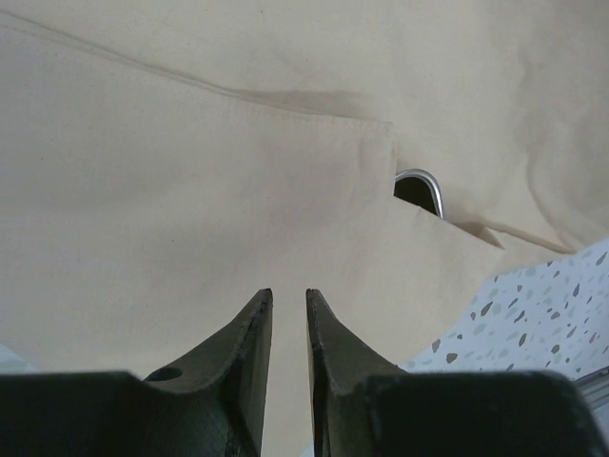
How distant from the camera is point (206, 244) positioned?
24.8 centimetres

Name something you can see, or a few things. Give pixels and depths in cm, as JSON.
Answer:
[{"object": "tray", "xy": [419, 176], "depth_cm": 24.5}]

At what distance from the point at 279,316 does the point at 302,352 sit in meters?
0.05

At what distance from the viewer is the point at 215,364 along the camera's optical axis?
0.253ft

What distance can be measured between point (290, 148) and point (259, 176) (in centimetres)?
2.8

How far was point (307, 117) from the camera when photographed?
0.748 feet

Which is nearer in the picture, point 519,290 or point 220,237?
point 220,237

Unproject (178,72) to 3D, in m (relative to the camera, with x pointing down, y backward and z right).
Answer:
(-0.088, -0.205, -0.074)

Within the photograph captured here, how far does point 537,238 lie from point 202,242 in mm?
366

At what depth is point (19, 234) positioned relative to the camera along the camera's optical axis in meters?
0.20

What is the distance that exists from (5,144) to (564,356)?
27.71 inches

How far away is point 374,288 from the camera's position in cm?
27.3

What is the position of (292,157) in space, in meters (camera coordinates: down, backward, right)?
(-0.047, -0.237, -0.012)

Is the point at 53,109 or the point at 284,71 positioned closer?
the point at 53,109

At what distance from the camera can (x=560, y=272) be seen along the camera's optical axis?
0.46 metres

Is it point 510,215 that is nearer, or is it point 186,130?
point 186,130

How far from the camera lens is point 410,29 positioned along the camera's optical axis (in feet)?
0.83

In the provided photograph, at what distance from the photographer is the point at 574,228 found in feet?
1.43
